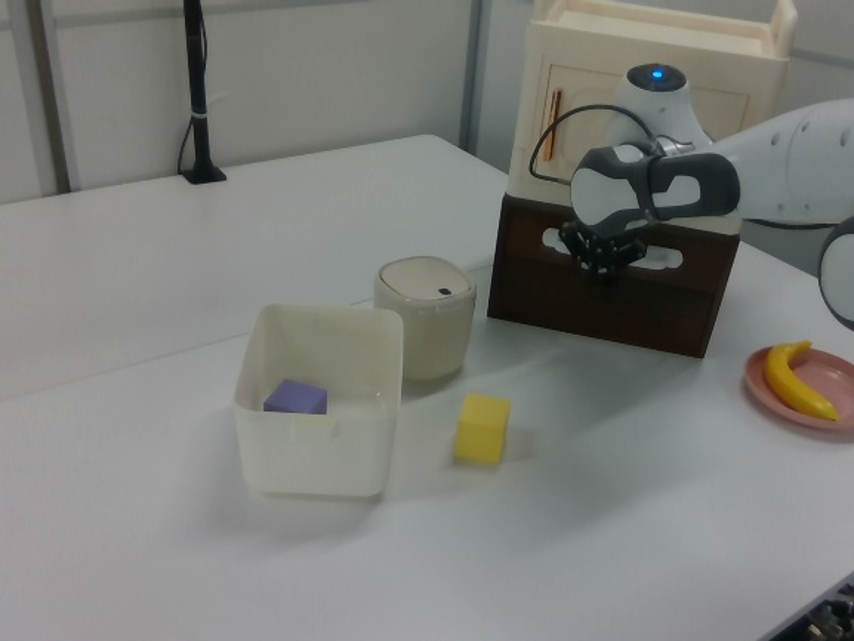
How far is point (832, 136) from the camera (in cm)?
75.4
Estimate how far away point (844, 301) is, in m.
0.69
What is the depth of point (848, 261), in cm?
67.7
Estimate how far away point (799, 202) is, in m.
0.80
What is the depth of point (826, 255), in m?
0.72
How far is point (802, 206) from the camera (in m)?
0.80
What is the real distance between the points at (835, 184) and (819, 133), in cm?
4.8
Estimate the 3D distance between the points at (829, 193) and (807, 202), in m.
0.03
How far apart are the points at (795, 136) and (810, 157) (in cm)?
3.2
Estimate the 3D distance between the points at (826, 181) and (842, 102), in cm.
7.7
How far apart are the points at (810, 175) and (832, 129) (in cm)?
4.1
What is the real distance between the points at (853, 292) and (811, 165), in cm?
15.0
